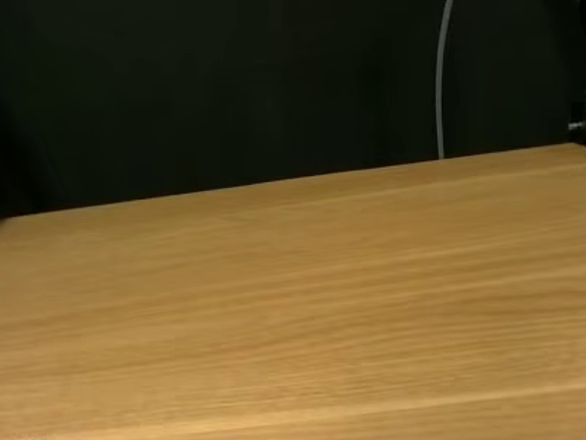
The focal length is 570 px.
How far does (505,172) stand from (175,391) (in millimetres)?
379

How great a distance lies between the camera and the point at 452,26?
63.2 cm

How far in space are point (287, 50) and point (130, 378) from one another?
1.376ft

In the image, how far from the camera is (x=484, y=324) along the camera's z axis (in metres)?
0.35

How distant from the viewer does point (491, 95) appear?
658mm

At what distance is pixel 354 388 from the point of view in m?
0.32

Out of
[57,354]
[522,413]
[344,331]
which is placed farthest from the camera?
[57,354]

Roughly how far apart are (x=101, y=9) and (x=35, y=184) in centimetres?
22.9

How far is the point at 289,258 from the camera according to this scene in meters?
0.47

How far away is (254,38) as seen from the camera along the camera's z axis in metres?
0.65

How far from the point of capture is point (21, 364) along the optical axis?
0.39 metres

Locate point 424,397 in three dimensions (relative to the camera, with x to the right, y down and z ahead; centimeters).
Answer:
(7.2, 9.7, 30.2)

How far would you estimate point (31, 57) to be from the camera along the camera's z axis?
657 millimetres

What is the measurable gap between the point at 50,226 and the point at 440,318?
1.425 feet

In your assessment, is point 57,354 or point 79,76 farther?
point 79,76

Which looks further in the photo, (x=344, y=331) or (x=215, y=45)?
(x=215, y=45)

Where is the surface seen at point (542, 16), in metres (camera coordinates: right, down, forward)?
(0.273, -0.221, 0.624)

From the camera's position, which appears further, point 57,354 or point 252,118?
point 252,118

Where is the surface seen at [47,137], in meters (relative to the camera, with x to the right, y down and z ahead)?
(-0.289, -0.096, 0.695)

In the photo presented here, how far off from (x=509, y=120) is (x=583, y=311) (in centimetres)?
37.6

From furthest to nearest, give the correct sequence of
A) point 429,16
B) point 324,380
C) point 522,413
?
point 429,16 > point 324,380 > point 522,413

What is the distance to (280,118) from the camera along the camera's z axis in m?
0.68

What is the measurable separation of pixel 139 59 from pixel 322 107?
0.694ft
